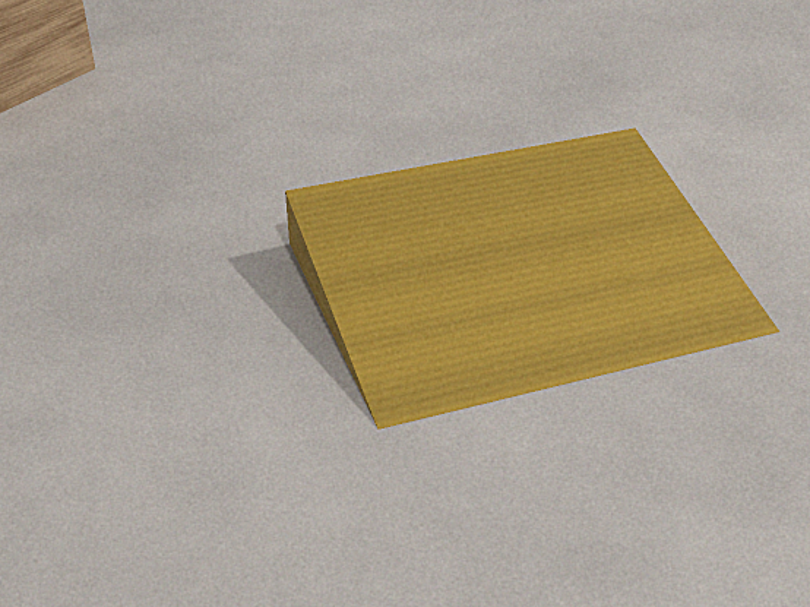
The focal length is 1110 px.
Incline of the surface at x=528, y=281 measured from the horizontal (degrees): 12
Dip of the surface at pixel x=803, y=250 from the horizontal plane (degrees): 0
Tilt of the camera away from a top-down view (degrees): 53
